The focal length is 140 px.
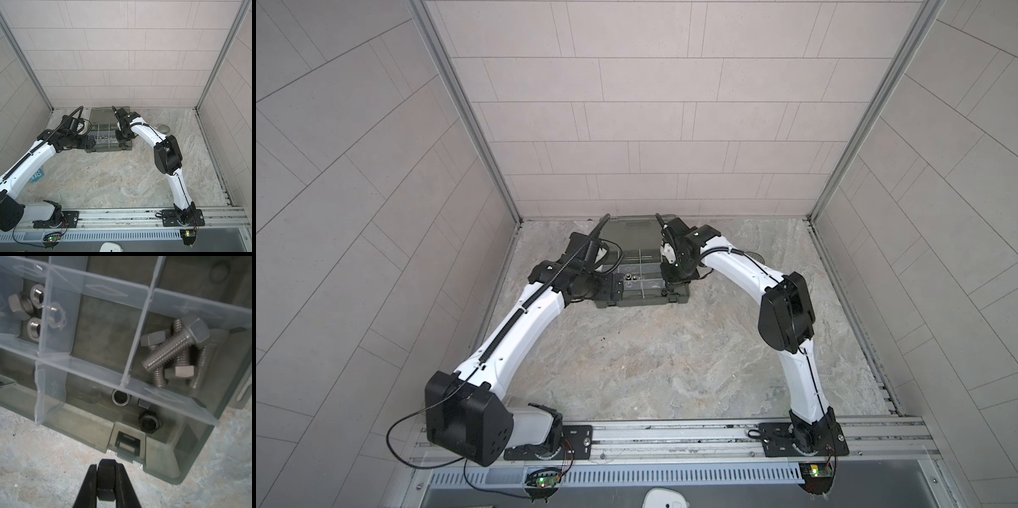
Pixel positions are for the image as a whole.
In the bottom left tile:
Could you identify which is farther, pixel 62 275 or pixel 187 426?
pixel 187 426

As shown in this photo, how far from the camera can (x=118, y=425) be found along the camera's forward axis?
174 mm

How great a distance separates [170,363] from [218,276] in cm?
7.8

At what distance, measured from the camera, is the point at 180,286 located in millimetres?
143

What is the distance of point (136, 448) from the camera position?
14.7cm

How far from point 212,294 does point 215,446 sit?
0.14 m

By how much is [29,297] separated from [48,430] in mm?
165

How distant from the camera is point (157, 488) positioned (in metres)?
0.19

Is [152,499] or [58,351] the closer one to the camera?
[58,351]

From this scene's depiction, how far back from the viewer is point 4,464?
218mm

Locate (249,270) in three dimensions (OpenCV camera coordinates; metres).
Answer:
(0.098, -0.084, 0.138)

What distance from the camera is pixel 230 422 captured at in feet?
0.54

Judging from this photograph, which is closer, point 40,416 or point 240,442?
point 40,416

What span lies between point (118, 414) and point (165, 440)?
0.206 feet

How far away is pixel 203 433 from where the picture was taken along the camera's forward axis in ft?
0.40

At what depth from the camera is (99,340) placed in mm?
159

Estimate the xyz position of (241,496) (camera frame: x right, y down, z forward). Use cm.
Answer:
(13.3, 12.5, 17.7)
